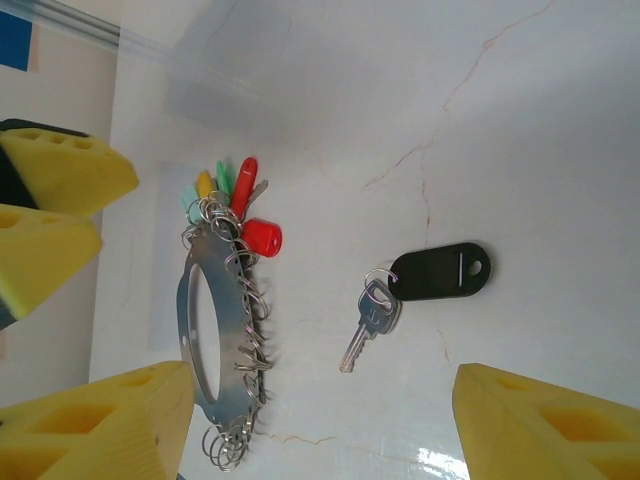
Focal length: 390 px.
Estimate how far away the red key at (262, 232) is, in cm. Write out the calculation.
Physical size ≈ 2.2 cm
Endpoints: (257, 252), (266, 221)
Apparent size = √((266 − 257)² + (252 − 221)²) = 32 px
Depth = focal length × physical size ÷ apparent size = 390 × 2.2 ÷ 32 = 26.8 cm
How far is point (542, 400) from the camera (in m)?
0.072
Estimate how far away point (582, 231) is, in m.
0.127
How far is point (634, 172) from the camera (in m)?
0.118
